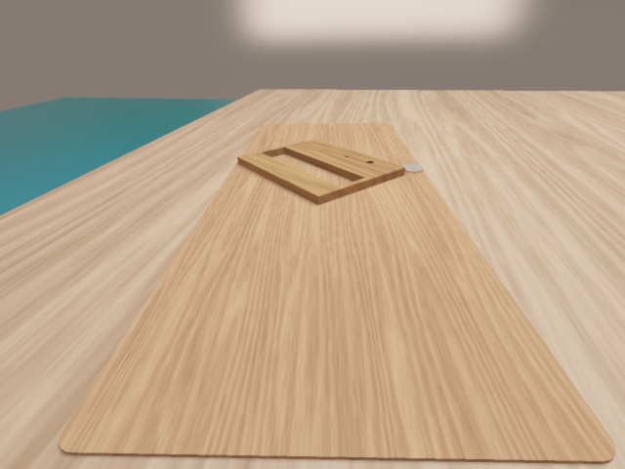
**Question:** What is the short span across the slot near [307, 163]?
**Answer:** 0.036 m

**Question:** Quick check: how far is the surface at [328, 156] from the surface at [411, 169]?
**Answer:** 0.095 m

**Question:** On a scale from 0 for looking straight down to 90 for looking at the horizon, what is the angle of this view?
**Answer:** 61 degrees

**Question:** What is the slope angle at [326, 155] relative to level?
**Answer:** 0 degrees

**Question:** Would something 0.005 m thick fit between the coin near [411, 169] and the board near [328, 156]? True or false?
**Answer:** true

